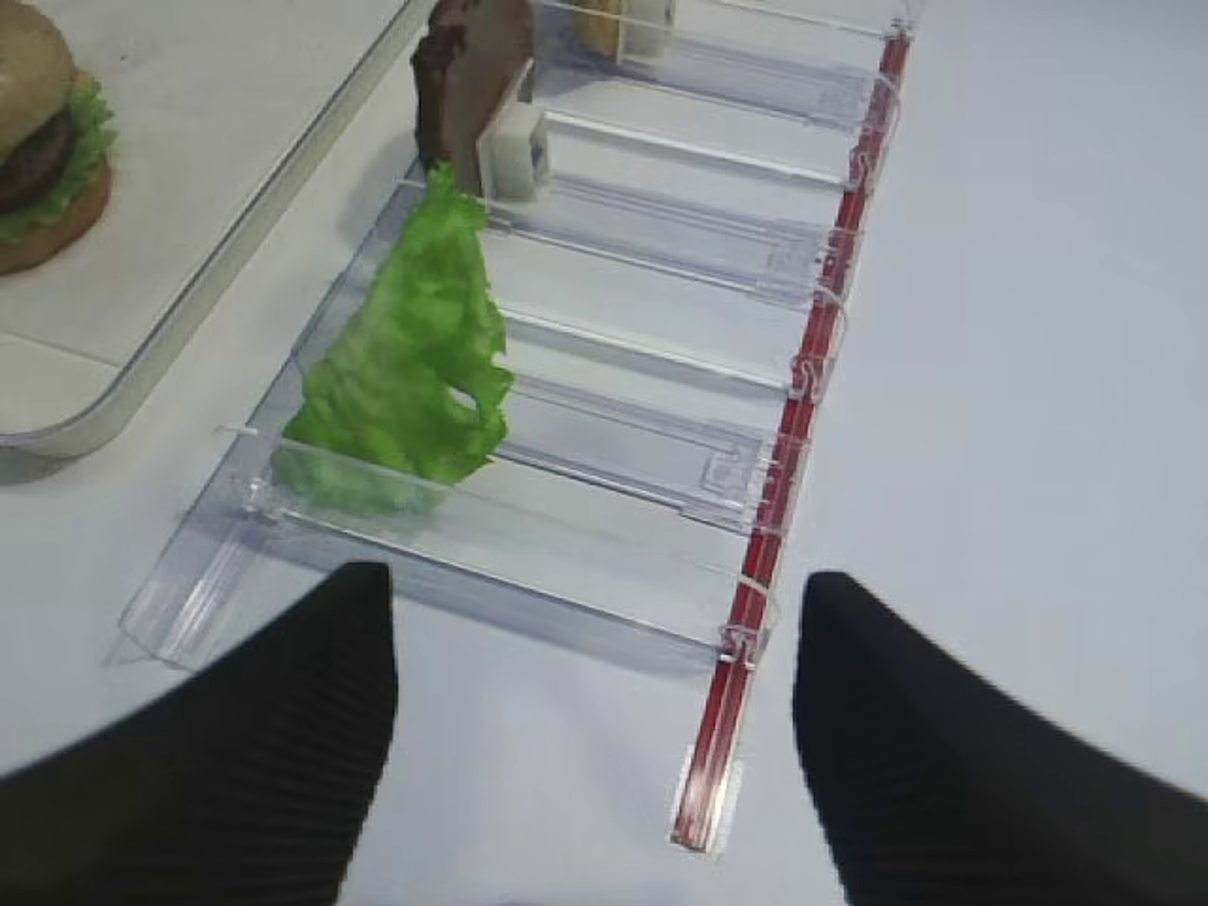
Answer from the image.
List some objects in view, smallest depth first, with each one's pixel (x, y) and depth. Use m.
1. green lettuce leaf: [412, 384], 0.277 m
2. brown meat patty: [42, 159], 0.356 m
3. burger: [57, 136], 0.361 m
4. clear acrylic rack: [674, 289], 0.372 m
5. green lettuce leaf: [91, 116], 0.384 m
6. white tray: [223, 108], 0.422 m

